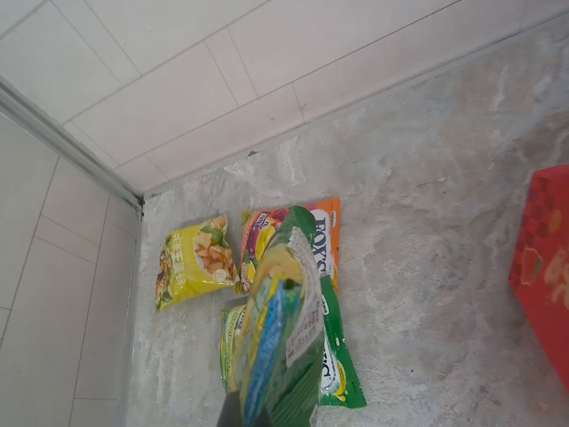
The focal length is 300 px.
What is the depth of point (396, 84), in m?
0.485
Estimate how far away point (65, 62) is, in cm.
45.7
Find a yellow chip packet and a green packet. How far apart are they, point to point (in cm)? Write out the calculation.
Yellow chip packet: pixel (197, 267), depth ≈ 45.8 cm
Green packet: pixel (339, 382), depth ≈ 33.6 cm
Gap in the image plane ≈ 20.4 cm
Depth gap = 45.8 - 33.6 = 12.2 cm
Distance = √(gap in the image plane² + depth gap²) = √(20.4² + 12.2²) = 23.8 cm
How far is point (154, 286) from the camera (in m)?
0.535
